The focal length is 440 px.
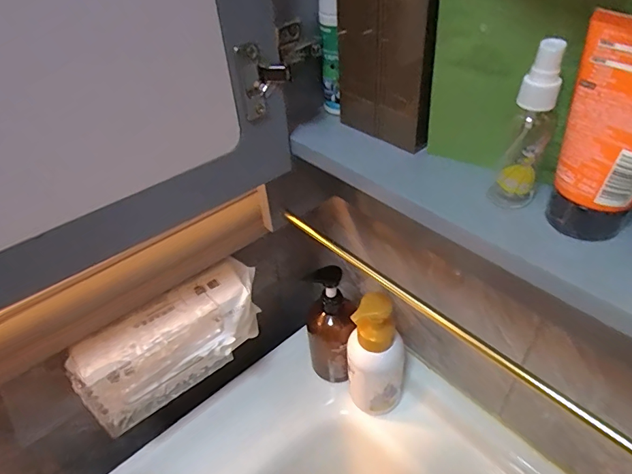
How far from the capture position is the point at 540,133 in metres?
0.295

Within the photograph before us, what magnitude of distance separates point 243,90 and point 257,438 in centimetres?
47.9

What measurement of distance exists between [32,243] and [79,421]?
36.5 cm

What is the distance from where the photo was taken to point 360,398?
58.7 cm

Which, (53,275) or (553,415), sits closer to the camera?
(53,275)

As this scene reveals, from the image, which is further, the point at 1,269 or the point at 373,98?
the point at 373,98

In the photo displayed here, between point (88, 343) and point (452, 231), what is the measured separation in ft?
1.343

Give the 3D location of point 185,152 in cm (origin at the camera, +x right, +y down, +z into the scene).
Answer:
(-10.7, -6.9, 35.9)

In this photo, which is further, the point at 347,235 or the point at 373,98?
the point at 347,235

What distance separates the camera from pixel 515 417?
53.9 centimetres

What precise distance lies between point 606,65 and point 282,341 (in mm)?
583

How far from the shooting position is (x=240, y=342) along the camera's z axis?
0.599 meters

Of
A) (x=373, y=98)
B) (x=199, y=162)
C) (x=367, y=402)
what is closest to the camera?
(x=199, y=162)

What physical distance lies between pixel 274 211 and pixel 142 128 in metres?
0.232

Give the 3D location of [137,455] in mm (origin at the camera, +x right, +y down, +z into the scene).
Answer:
(-249, 305, 595)

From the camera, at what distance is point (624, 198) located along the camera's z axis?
0.272m

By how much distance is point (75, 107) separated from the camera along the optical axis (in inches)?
9.12

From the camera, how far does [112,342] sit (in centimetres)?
48.8

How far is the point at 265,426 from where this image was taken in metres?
0.629

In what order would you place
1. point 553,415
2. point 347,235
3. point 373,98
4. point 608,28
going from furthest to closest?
point 347,235 > point 553,415 > point 373,98 > point 608,28

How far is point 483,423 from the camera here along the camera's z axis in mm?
560

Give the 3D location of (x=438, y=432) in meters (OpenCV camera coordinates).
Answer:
(0.165, 0.265, 0.587)

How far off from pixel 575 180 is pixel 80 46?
0.937ft
